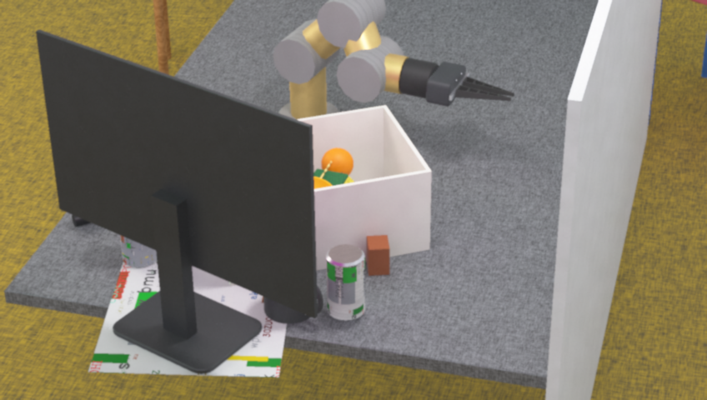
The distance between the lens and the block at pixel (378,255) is 274 cm.
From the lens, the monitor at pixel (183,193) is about 246 cm away.
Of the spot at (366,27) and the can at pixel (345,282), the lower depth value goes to the can at pixel (345,282).
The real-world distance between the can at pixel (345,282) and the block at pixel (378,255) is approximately 16 cm.
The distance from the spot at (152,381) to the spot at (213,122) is 129 cm.
